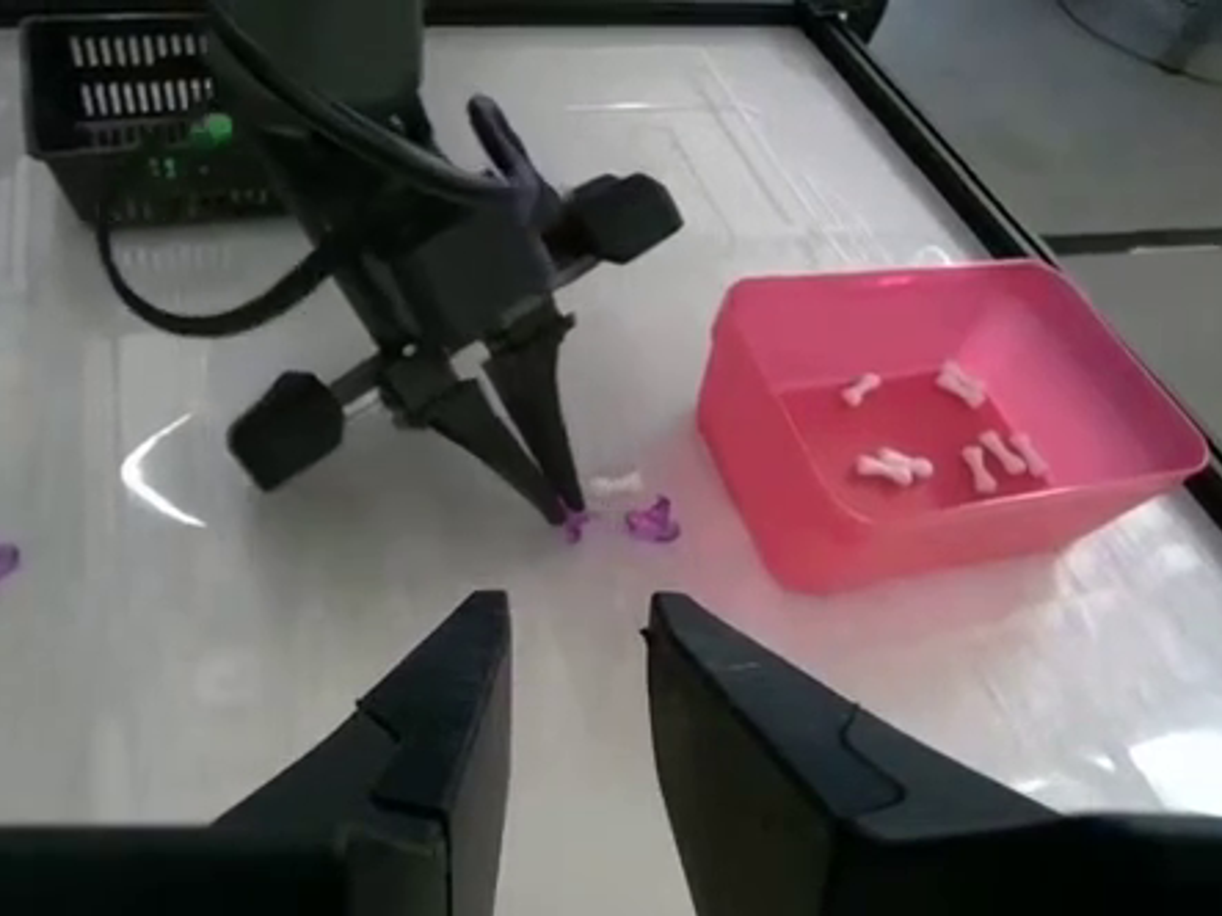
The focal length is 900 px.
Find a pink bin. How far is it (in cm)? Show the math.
Location: (933, 440)
Opposite edges: (708, 453), (1141, 366)
Size in the image = √((1141 − 708)² + (453 − 366)²) = 442 px
Physical size ≈ 19.6 cm
Depth = focal length × physical size / size in the image = 900 × 19.6 / 442 = 39.9 cm
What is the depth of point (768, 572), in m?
0.379
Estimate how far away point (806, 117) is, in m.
0.604
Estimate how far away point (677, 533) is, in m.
0.379
